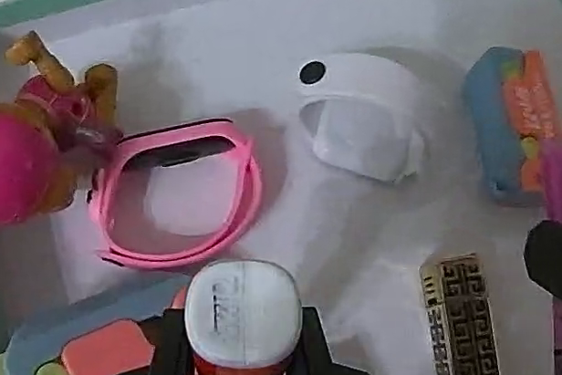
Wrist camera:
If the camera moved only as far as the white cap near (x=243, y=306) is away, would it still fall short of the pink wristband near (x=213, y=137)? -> yes
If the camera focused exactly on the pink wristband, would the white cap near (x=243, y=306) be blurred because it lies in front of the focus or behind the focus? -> in front of the focus
